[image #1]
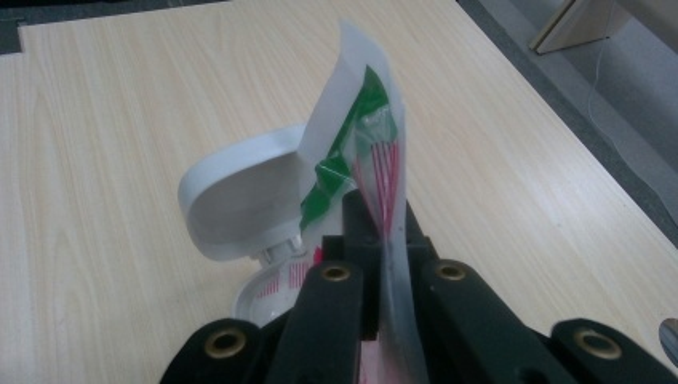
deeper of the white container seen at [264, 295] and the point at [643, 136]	point at [643, 136]
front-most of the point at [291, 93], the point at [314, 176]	point at [314, 176]
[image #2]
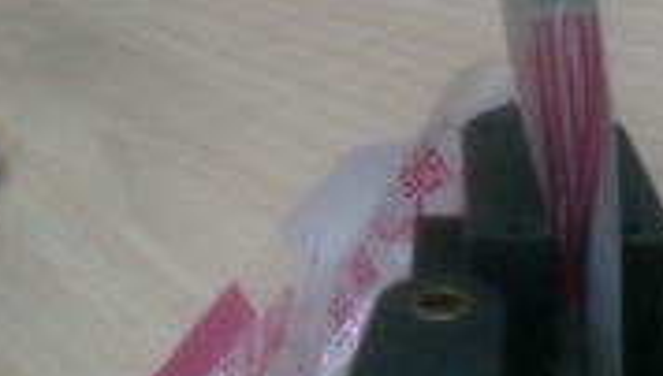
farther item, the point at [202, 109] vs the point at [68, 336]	point at [202, 109]
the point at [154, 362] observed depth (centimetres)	22.9
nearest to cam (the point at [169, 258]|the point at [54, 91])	point at [169, 258]
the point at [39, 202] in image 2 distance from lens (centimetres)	27.7
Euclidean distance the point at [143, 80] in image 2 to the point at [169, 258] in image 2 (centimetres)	8.4
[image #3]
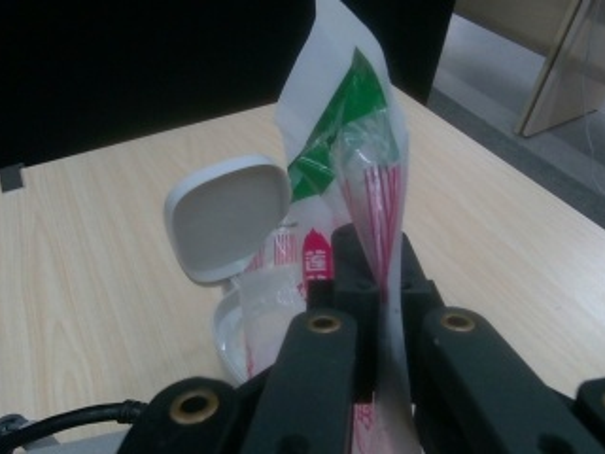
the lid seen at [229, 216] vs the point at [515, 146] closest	lid seen at [229, 216]
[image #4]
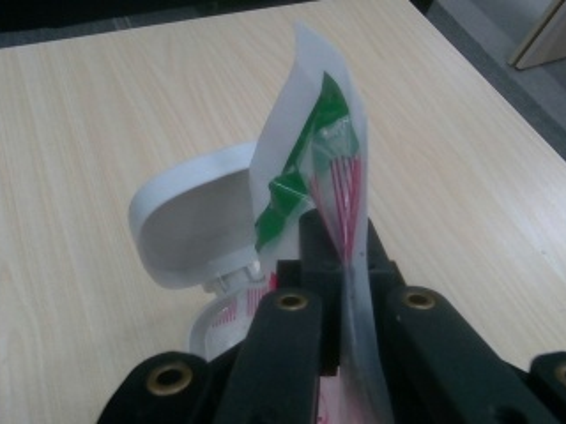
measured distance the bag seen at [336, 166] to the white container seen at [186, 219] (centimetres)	7.3
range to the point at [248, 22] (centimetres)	46.0
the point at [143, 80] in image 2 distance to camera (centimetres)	30.5
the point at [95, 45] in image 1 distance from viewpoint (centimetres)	35.8
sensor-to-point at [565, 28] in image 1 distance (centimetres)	133.2
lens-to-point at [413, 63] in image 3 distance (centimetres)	126.2
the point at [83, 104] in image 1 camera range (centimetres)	32.3
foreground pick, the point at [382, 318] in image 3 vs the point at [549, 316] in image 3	point at [382, 318] in image 3
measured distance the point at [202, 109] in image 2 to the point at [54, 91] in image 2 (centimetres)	6.2
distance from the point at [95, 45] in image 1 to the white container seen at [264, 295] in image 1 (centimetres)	34.8
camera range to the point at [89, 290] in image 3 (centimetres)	38.1
